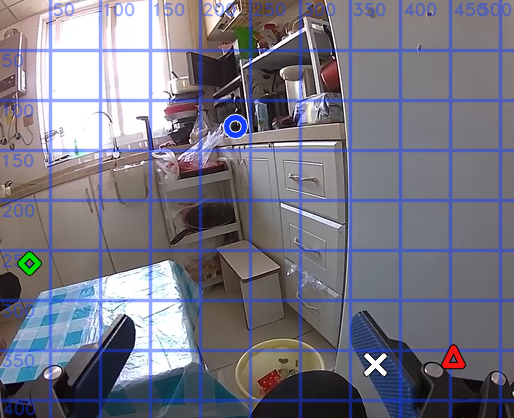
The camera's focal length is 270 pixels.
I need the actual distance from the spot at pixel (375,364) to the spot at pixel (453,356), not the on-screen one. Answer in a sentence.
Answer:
In the real scene, the spot at pixel (375,364) and the spot at pixel (453,356) are separated by 35.9cm, point to point.
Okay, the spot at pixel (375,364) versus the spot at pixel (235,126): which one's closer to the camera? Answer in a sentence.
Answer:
Of the spot at pixel (235,126) and the spot at pixel (375,364), the one nearer the lens is the spot at pixel (375,364).
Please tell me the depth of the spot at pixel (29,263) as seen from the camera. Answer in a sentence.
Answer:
From the viewpoint of this photo, the spot at pixel (29,263) is 111.4cm away.
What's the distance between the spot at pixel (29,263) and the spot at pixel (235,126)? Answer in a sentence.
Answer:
The distance from the spot at pixel (29,263) to the spot at pixel (235,126) is 152.0cm.
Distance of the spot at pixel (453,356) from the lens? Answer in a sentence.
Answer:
From the lens, the spot at pixel (453,356) is about 27.3cm away.
